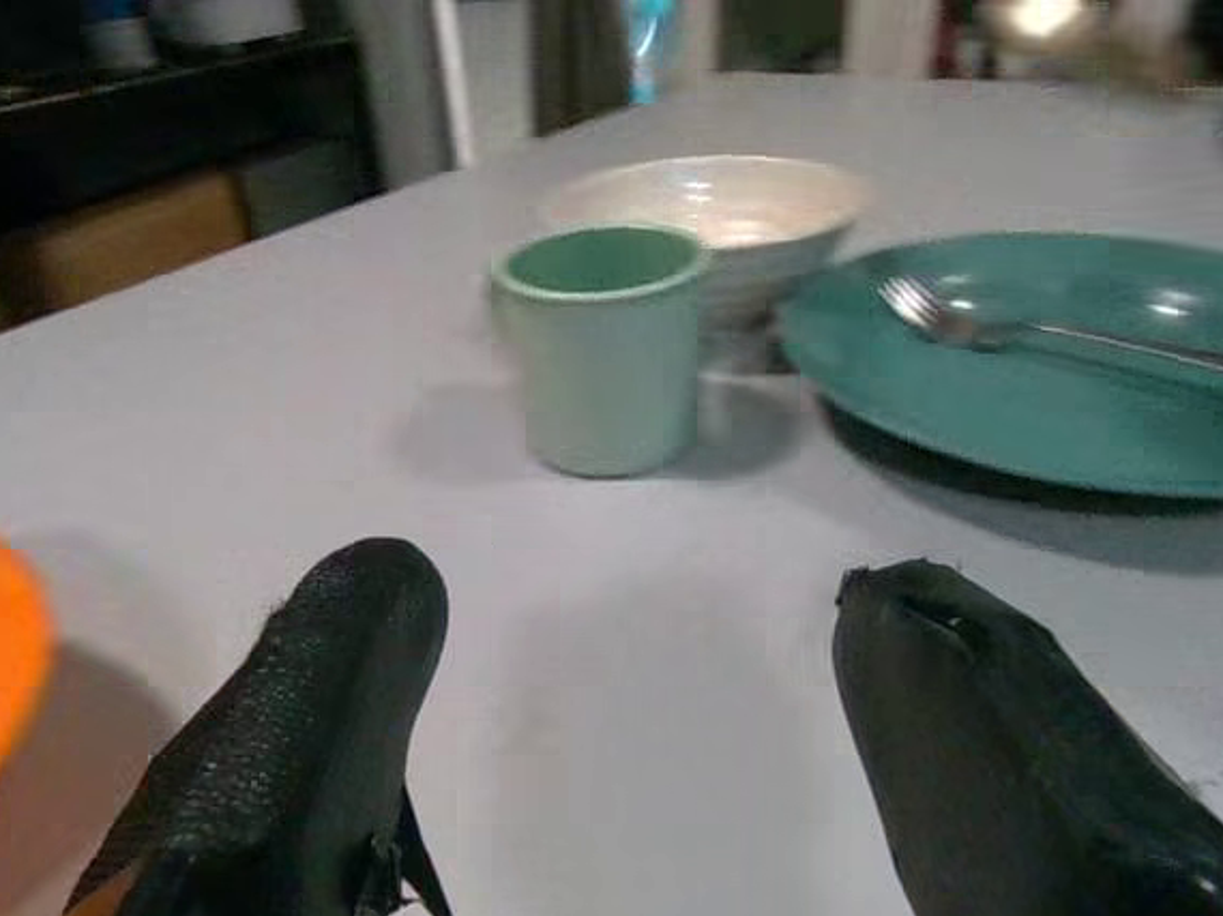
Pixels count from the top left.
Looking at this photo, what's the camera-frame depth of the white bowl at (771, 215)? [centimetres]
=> Around 47.8 cm.
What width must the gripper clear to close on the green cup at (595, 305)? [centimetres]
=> Around 6.8 cm.
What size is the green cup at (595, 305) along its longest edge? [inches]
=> Around 4.2 in.
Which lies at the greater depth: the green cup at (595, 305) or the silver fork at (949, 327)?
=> The silver fork.
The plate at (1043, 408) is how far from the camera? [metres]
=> Around 0.350 m.
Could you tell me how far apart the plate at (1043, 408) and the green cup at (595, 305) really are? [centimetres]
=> Around 19.2 cm.
